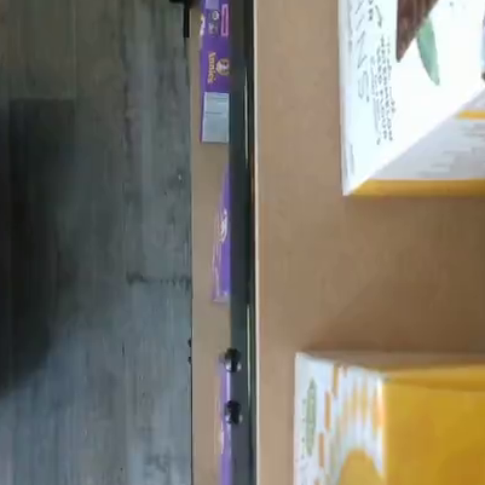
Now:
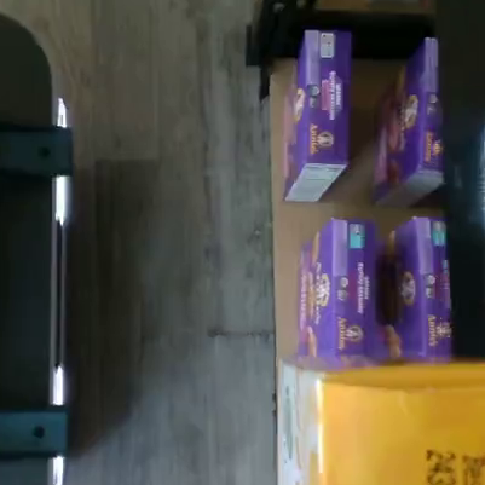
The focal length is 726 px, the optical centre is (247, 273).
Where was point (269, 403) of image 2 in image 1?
[186, 349]
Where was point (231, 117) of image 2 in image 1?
[153, 57]
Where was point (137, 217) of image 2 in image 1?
[53, 159]
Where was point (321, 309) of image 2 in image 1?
[221, 246]
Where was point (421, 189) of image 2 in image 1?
hidden
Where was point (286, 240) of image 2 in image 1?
[203, 182]
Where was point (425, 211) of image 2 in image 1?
hidden
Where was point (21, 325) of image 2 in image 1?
out of view
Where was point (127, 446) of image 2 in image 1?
[41, 393]
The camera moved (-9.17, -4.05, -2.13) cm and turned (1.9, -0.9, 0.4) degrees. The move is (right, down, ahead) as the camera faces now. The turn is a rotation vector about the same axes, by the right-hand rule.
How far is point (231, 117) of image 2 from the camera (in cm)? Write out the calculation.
Same point in image 1: (153, 57)
Lens distortion: small
Corrected for the turn = (153, 57) rotated by (-1.9, 0.9, -0.4) degrees = (164, 84)
Parallax in x = 164 - 231 = -67 px
Pixels from centre = 164 - 247 = -83 px
Depth = (focal length * move right - pixels from centre * move ahead) / parallax = (726 * (-9.17) - (-83) * (-2.13)) / (-67) = (-6657.42 - 176.79) / (-67) = -6834.21 / (-67) = 102.0 cm
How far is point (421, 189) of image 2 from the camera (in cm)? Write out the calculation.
Same point in image 1: hidden, so can't triangulate
Estimated depth: about 84.2 cm
